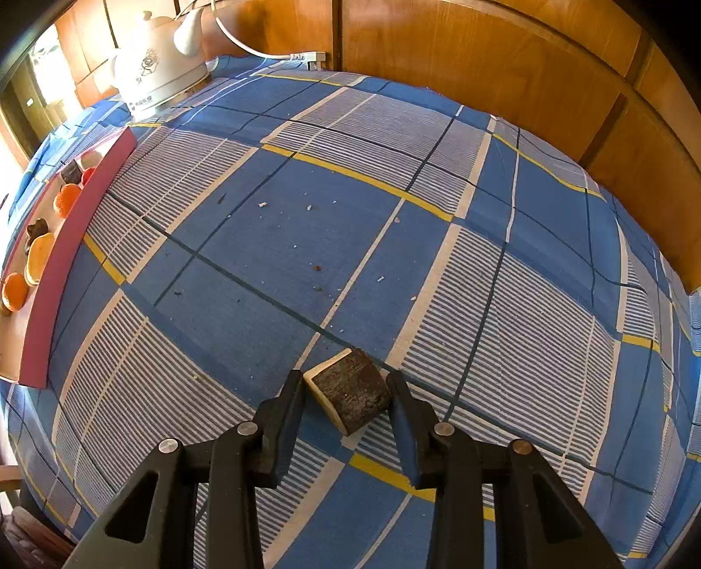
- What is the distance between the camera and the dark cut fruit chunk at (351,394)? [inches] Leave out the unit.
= 3.7
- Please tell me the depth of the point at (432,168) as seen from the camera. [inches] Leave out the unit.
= 7.3
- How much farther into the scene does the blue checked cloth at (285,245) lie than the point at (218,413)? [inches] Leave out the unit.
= 1.5
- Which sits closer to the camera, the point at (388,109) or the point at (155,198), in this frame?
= point at (155,198)
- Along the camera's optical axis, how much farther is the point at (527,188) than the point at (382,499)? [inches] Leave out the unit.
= 3.3
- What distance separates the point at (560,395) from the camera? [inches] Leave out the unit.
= 4.7
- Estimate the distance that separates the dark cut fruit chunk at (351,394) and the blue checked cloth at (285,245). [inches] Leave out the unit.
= 3.8
